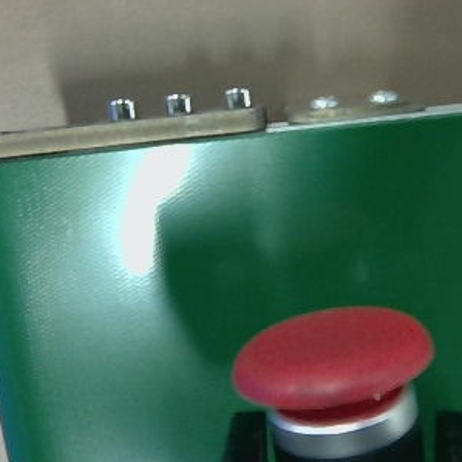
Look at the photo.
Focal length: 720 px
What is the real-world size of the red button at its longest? about 1.7 inches
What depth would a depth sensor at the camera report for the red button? about 5.7 inches
